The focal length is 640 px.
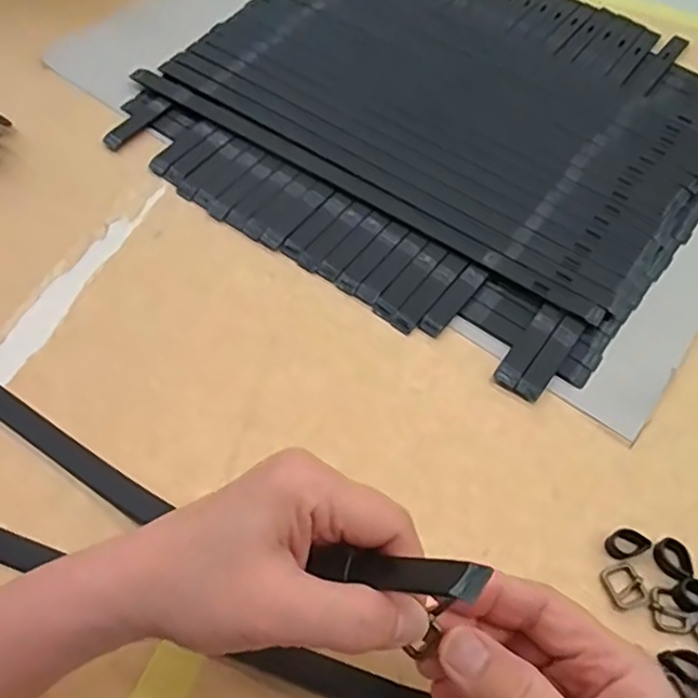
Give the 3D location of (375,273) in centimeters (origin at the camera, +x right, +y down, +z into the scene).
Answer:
(1.8, -5.1, 43.9)

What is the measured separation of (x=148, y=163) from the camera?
491 millimetres

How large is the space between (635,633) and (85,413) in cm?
32.4

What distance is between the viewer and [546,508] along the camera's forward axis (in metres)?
0.366

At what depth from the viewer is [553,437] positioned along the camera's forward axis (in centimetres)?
39.1

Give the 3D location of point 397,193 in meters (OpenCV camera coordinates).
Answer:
(0.036, -0.118, 0.488)

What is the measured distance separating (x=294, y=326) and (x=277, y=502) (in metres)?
0.194

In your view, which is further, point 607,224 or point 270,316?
point 607,224

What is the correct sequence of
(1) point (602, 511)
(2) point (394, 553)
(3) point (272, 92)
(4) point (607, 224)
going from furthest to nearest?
1. (3) point (272, 92)
2. (4) point (607, 224)
3. (1) point (602, 511)
4. (2) point (394, 553)

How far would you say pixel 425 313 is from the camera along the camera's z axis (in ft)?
1.400

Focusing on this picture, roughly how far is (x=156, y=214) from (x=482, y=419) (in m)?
0.272

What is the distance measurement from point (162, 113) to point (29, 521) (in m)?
0.329

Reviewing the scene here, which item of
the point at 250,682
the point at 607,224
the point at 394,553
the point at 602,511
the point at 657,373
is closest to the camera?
the point at 394,553

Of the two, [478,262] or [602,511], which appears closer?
[602,511]

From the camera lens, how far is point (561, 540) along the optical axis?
1.170 ft

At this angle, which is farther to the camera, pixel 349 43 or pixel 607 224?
pixel 349 43

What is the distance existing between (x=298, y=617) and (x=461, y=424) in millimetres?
195

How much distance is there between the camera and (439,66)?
57.7 centimetres

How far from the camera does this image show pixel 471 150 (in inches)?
21.05

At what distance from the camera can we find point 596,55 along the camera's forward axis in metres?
0.584

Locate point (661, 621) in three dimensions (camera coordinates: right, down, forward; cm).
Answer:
(16.3, 14.2, 33.5)

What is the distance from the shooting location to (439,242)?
457mm

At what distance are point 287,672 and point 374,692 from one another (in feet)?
0.140
